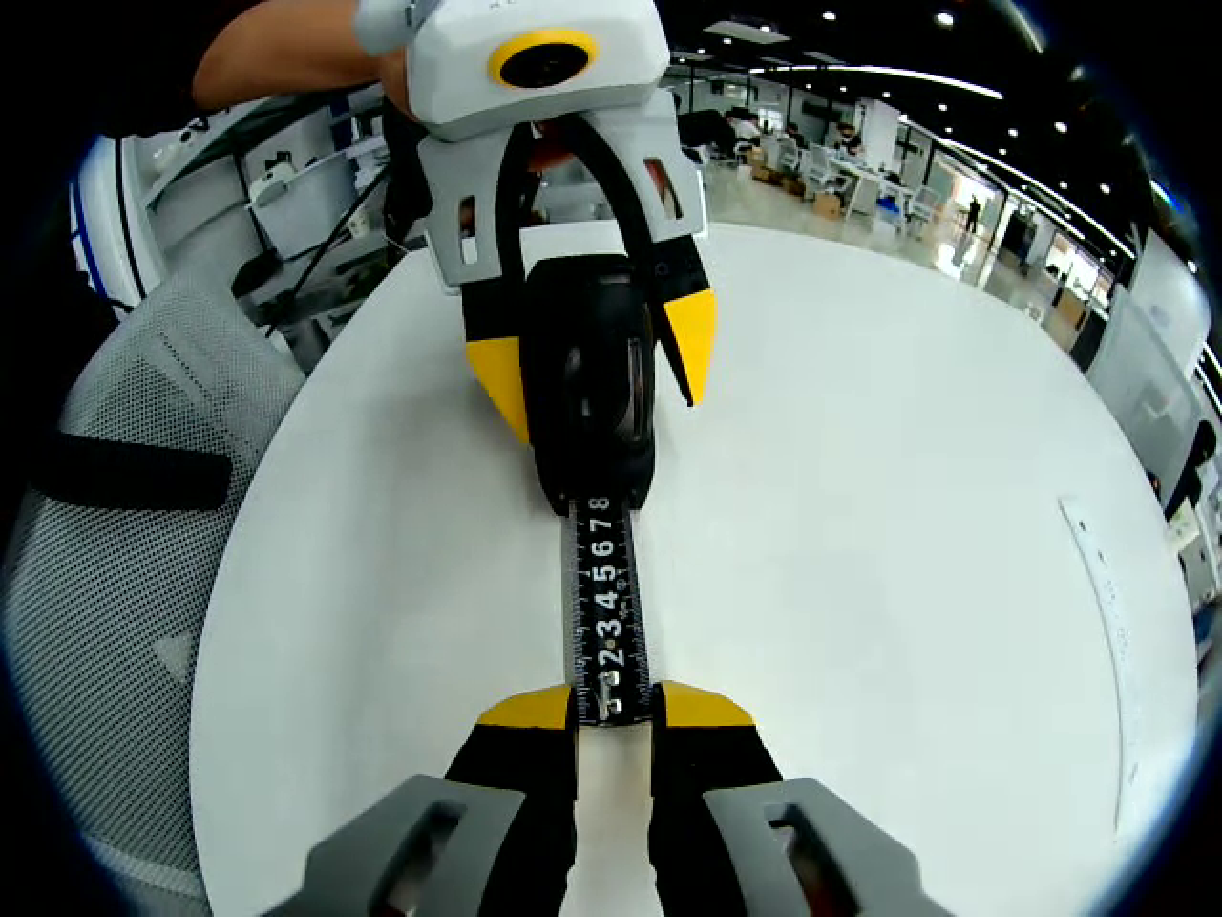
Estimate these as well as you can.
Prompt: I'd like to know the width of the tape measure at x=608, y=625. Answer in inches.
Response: I'd say 0.9 inches.

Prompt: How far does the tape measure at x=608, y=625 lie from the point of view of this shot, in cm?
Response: That's 12.7 centimetres.

